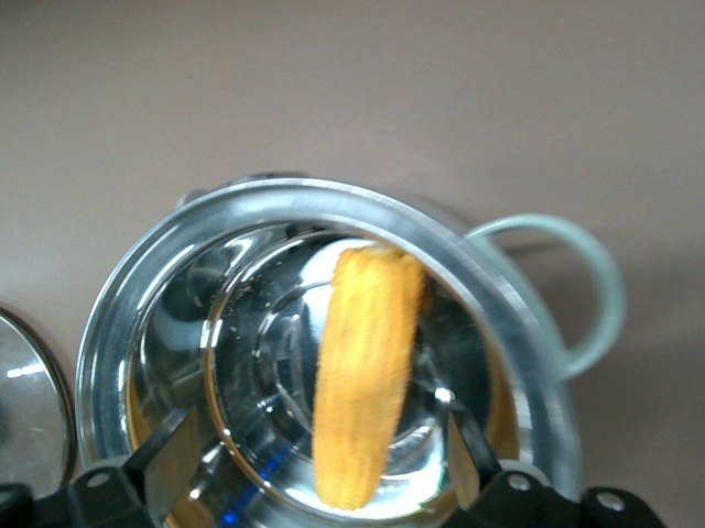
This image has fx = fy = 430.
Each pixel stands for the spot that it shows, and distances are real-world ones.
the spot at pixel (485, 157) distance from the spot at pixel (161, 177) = 25.5 centimeters.
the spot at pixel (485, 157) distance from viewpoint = 28.6 centimeters.
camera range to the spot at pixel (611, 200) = 26.9 centimeters.
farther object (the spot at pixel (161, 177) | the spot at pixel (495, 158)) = The spot at pixel (161, 177).
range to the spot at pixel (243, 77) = 32.5 centimeters.
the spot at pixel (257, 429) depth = 30.2 centimeters.
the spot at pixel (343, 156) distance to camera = 31.1 centimeters.
